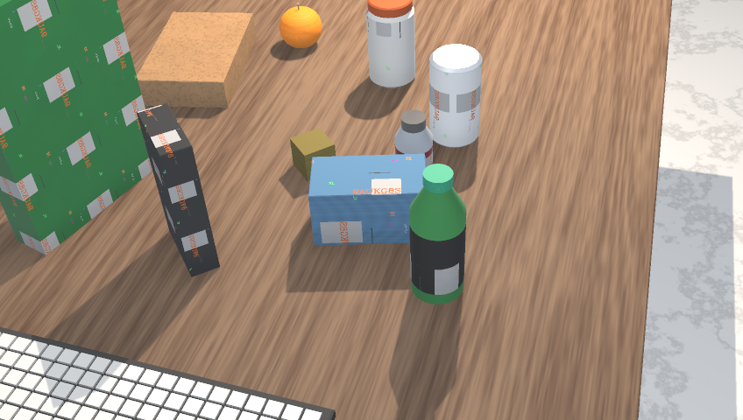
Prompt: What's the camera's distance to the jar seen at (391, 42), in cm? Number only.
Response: 118.4

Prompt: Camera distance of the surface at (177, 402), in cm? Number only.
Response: 82.4

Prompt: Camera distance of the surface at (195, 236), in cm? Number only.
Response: 93.9

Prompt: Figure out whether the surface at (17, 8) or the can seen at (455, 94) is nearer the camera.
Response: surface at (17, 8)

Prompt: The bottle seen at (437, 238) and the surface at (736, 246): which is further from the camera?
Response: surface at (736, 246)

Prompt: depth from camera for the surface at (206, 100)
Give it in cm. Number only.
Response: 121.6

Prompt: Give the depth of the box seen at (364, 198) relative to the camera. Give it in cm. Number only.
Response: 95.2

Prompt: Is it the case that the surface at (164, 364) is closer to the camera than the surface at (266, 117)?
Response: yes

